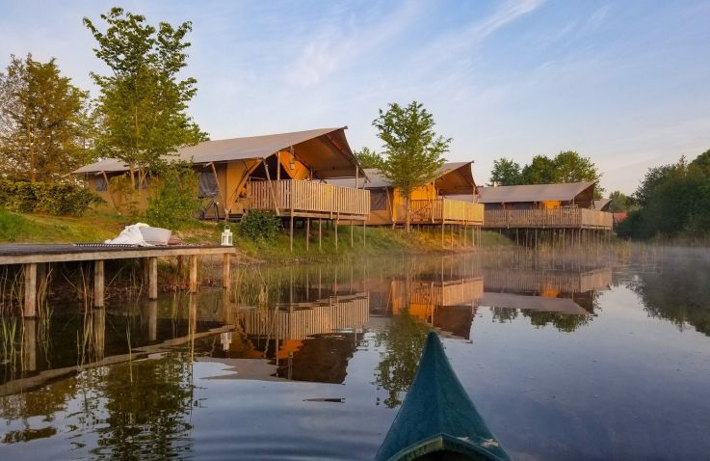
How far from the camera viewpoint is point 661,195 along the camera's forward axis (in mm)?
56000

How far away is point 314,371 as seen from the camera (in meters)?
6.73

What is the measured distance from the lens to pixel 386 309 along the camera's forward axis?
39.2 feet

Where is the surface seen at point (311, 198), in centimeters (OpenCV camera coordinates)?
(-191, -142, 2444)

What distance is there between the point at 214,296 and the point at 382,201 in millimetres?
24934

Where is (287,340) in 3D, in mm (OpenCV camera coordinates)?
(-1027, 1680, 8453)

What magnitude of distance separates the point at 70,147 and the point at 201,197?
11107 millimetres

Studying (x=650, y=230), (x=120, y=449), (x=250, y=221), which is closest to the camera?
(x=120, y=449)

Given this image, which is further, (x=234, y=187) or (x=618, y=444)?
(x=234, y=187)

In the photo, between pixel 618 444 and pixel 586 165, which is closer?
pixel 618 444

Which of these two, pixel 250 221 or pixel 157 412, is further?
pixel 250 221

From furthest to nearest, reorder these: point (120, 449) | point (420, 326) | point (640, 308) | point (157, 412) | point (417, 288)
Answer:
point (417, 288)
point (640, 308)
point (420, 326)
point (157, 412)
point (120, 449)

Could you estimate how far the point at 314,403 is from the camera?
18.0ft

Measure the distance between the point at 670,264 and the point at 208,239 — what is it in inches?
834

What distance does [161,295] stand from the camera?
43.2 ft

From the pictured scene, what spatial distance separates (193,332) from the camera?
8.91 m

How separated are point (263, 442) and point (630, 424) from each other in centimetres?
331

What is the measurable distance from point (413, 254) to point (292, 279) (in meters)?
17.0

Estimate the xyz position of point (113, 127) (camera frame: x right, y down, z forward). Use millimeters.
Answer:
(-8259, -3504, 18953)

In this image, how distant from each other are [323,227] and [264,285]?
1531cm

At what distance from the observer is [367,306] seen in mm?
12312

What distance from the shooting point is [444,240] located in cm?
3928

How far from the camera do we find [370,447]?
175 inches
